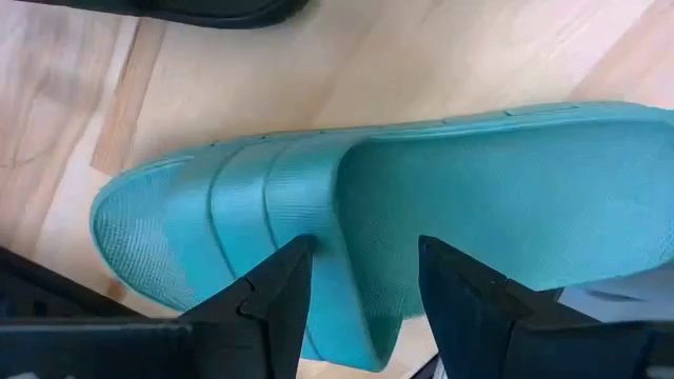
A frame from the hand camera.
Estimate depth: point (134, 222). Roughly is fine.
Answer:
0.17 meters.
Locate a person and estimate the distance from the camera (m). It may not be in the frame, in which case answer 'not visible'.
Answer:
not visible
Say whether the sage green slide seen at (495, 190) sits closer to the lens than point (112, 332) does. Yes or no? It may not be in the frame, in which case answer 'not visible'.
Answer:
No.
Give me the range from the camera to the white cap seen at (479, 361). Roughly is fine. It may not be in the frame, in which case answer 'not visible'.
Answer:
not visible
Give the depth of point (122, 290) relative to the camera. Roughly is fine.
Answer:
0.23 meters.
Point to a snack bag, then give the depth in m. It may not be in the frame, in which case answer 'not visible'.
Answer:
not visible
